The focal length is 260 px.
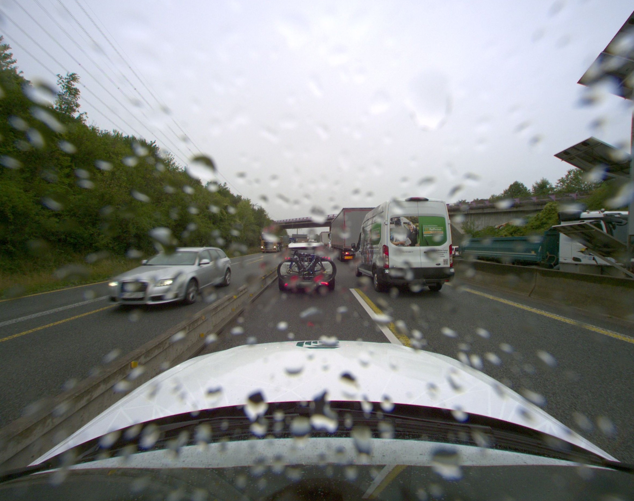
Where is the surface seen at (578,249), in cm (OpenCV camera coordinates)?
(942, -7, 954)

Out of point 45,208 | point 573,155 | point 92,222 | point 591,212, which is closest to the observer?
point 573,155

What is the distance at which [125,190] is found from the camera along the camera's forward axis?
57.3 ft

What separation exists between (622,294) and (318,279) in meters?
6.37

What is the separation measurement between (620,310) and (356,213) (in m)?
14.1

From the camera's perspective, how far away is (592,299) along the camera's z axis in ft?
19.1

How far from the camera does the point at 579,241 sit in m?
7.78

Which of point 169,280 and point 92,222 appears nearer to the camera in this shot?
point 169,280

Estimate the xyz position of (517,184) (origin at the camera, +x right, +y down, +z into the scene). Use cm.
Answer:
(4559, -1491, 5959)

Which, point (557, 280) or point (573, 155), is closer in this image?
point (557, 280)

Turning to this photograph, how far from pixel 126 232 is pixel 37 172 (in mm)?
5427

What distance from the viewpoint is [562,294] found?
651 centimetres

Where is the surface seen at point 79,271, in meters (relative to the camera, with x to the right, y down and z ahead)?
(-10.56, 0.89, 11.59)

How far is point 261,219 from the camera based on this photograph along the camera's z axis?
6756 centimetres

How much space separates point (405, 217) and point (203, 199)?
3729 centimetres

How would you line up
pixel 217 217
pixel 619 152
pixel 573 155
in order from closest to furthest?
1. pixel 619 152
2. pixel 573 155
3. pixel 217 217

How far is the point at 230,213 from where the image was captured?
44996mm

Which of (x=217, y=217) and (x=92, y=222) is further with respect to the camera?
(x=217, y=217)

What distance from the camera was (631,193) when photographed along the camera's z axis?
5.79 metres

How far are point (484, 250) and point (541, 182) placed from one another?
58.8 meters

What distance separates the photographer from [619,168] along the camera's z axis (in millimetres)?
6885

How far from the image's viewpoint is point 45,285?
31.0ft

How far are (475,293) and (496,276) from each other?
5.57 ft
